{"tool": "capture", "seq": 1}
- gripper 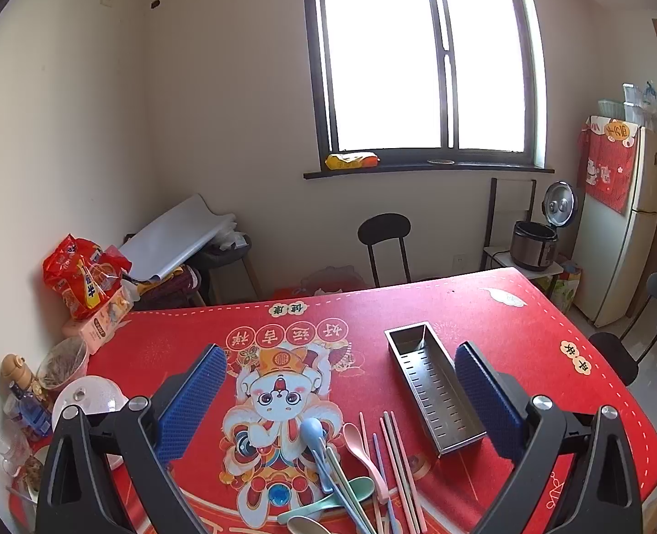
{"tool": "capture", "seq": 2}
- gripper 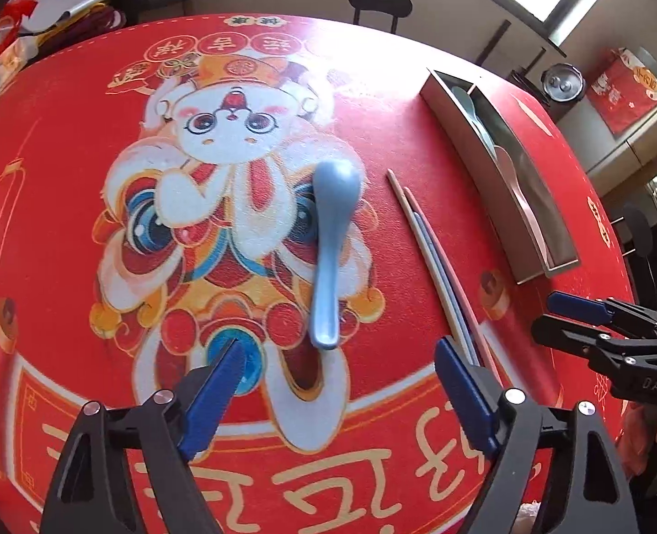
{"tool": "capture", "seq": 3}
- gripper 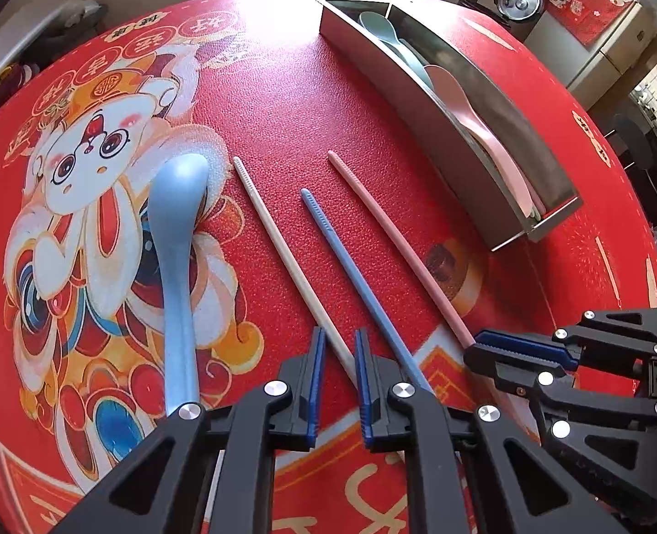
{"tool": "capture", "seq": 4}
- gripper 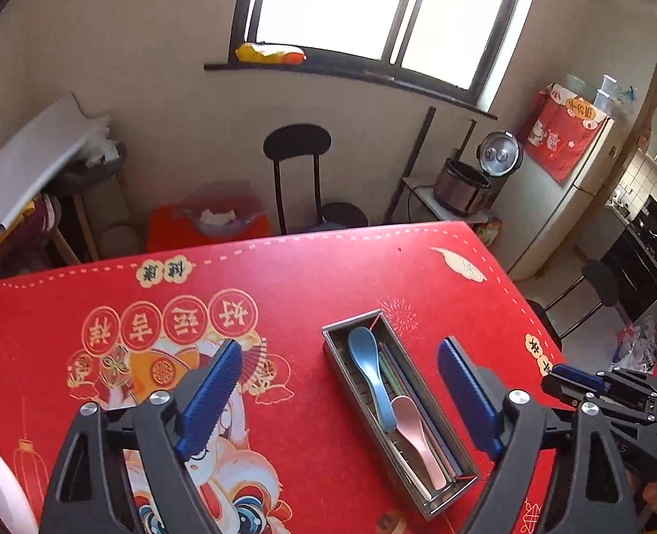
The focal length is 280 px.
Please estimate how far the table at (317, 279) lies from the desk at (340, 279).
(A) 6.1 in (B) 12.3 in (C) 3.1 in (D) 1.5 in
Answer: D
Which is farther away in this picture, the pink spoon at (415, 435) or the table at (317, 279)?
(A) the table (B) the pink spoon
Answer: A
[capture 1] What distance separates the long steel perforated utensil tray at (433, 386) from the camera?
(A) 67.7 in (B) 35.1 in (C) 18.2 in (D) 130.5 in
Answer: C
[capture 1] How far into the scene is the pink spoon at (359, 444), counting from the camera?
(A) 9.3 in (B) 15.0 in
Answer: B
